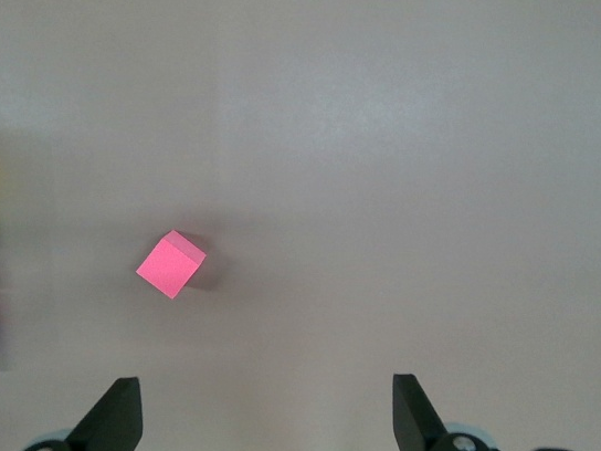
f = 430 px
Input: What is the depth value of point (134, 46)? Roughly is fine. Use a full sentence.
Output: The camera sees point (134, 46) at a depth of 57 centimetres.
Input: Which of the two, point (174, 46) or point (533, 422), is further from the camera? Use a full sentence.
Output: When point (174, 46) and point (533, 422) are compared by camera distance, the farther is point (533, 422).
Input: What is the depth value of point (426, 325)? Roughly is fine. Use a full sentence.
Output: In this image, the depth of point (426, 325) is roughly 65 centimetres.
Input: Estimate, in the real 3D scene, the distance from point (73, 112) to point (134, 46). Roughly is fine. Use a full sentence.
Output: The distance of point (73, 112) from point (134, 46) is about 12 centimetres.
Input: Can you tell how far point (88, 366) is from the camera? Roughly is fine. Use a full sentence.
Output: The distance between the lens and point (88, 366) is 64 centimetres.
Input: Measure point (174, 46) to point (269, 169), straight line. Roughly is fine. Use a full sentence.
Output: A straight line from point (174, 46) to point (269, 169) would be 21 centimetres long.
